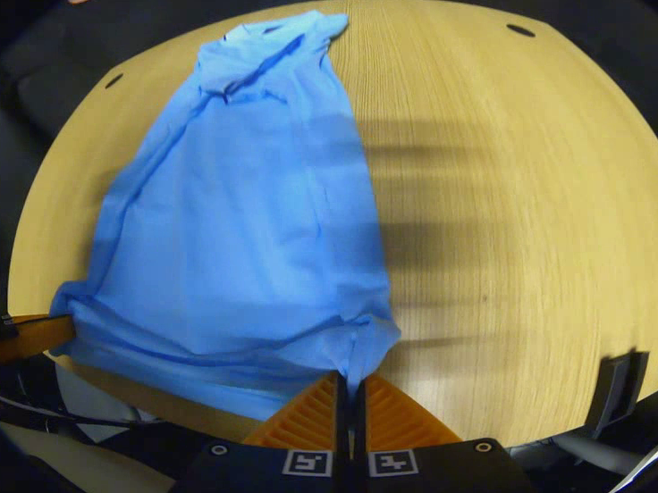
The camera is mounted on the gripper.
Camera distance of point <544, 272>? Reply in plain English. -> Somewhere near 15.5 centimetres.
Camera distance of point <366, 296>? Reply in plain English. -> Somewhere near 16.4 centimetres.
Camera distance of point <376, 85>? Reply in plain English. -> Somewhere near 23.6 centimetres.
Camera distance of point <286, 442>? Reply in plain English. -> Somewhere near 7.8 centimetres.
